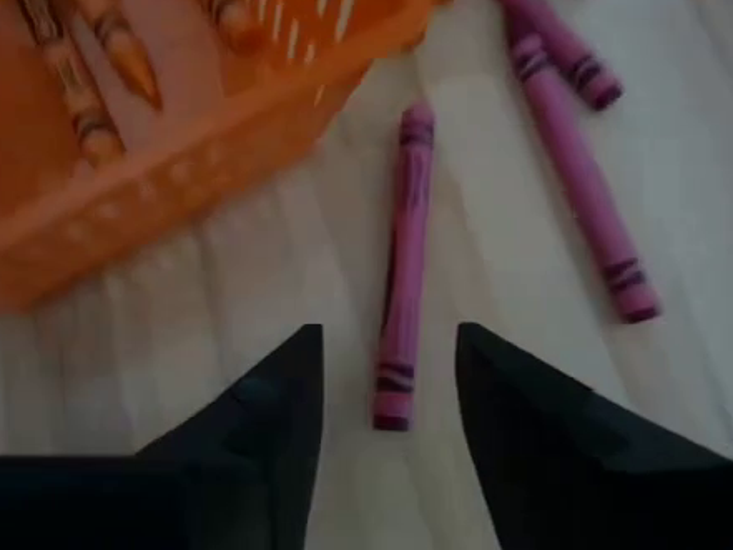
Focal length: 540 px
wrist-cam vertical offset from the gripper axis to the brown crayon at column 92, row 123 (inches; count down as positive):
-1.6
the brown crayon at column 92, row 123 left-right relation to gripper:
left
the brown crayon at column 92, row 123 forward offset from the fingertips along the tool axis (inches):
1.4
